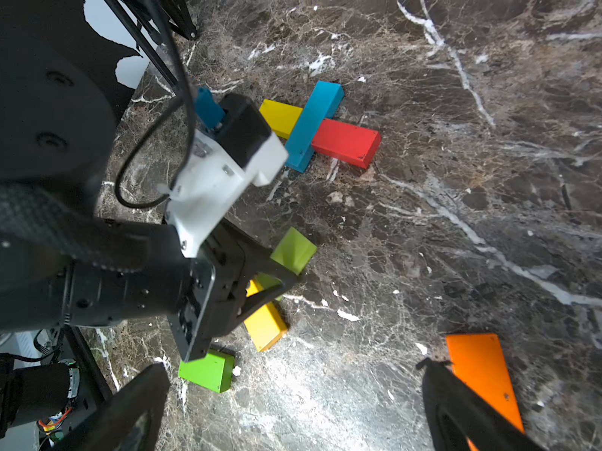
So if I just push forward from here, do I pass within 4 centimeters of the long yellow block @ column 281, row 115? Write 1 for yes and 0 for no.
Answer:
0
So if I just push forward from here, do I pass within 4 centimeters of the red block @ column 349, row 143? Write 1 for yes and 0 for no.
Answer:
0
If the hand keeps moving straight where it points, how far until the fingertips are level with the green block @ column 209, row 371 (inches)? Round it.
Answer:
The forward offset of the green block @ column 209, row 371 from the gripper's fingertips along the approach axis is 4 inches.
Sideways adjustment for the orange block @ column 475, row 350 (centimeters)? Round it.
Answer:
The side offset from the fingertips to the orange block @ column 475, row 350 works out to 12 centimeters to the right.
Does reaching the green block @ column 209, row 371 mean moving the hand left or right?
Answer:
With the gripper as reference, the green block @ column 209, row 371 sits to the left.
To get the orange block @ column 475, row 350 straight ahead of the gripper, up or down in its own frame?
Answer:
To aim directly at the orange block @ column 475, row 350, the end effector must shift, in its own frame, down.
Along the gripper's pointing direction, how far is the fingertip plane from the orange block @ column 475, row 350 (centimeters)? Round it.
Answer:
Projected onto the approach axis, the distance from the fingertips to the orange block @ column 475, row 350 comes to 5 centimeters.
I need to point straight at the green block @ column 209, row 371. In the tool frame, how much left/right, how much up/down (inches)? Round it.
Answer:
Aligning the claw with the green block @ column 209, row 371 in the gripper's frame takes 3 inches to the left and 5 inches down.
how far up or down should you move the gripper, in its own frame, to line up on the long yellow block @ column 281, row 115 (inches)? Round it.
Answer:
The up/down move of the end effector in its own frame that lines it up with the long yellow block @ column 281, row 115 is 3 inches up.
